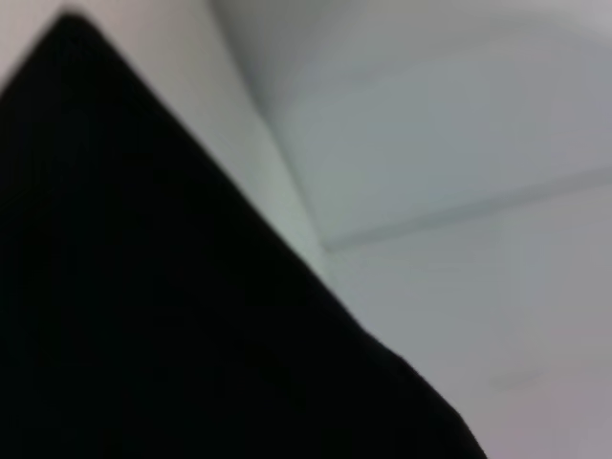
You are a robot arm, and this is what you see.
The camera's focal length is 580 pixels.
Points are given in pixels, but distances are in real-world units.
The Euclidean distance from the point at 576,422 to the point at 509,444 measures 10.3 centimetres.
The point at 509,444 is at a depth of 88.5 centimetres.
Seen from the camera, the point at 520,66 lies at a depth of 49.3 centimetres.
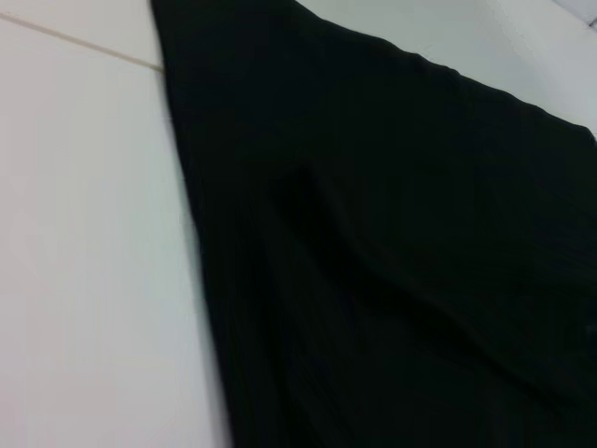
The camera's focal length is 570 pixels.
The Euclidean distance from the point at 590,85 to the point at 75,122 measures 71.3 centimetres.
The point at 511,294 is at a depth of 34.9 centimetres.
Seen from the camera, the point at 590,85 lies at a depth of 75.2 centimetres.
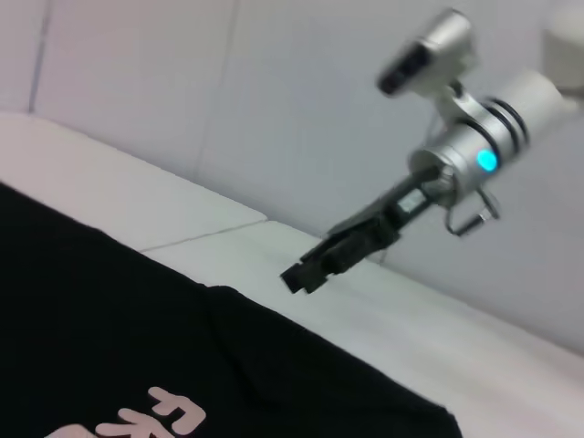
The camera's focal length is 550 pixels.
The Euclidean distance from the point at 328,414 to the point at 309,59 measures 57.2 centimetres.
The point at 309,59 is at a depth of 83.9 centimetres.
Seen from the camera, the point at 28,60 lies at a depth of 100.3 centimetres.
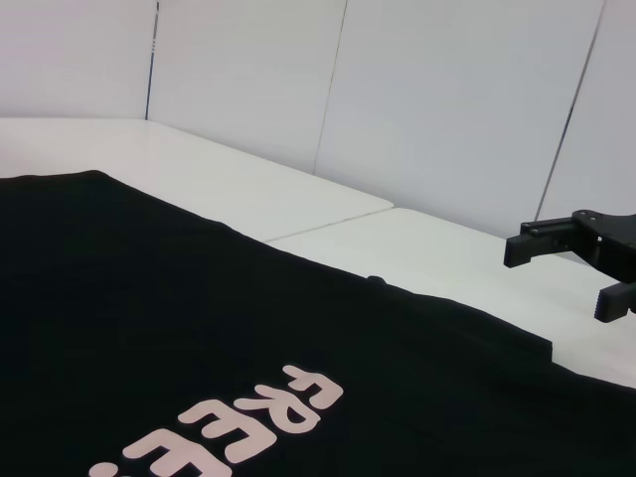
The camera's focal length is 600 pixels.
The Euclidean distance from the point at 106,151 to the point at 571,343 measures 64.8 centimetres.
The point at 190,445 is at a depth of 31.4 centimetres.
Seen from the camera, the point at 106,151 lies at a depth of 86.1 centimetres.
